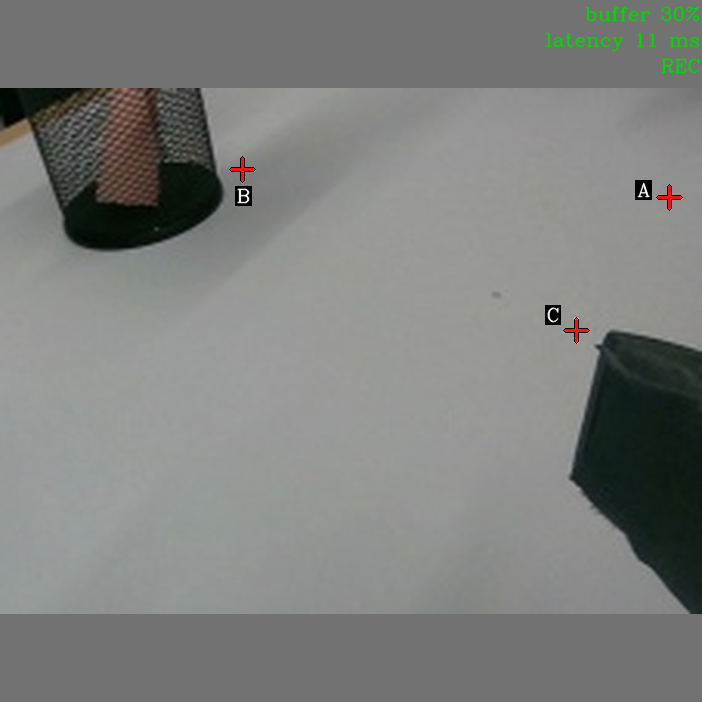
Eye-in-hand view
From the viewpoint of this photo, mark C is 235 millimetres away.
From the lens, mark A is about 299 millimetres away.
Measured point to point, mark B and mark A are 200 millimetres apart.
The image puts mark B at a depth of 366 millimetres.
